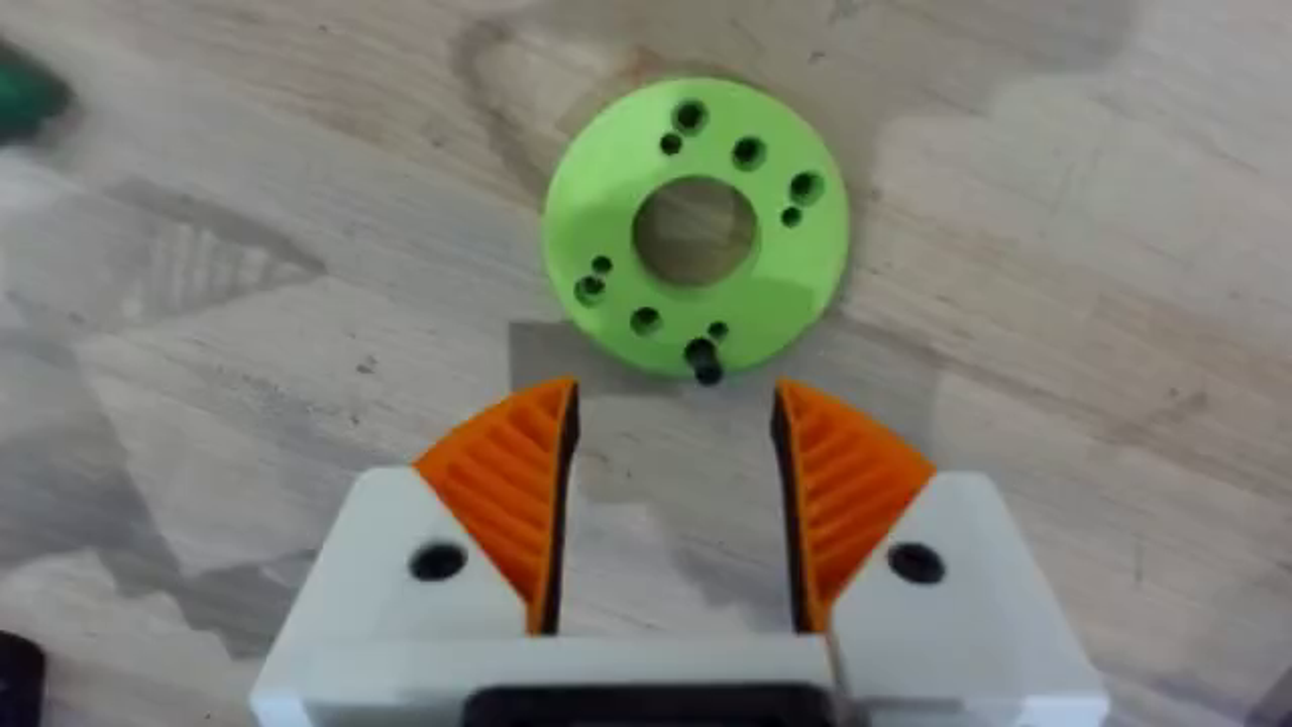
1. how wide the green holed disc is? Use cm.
8.7
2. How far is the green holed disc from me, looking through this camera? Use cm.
20.6
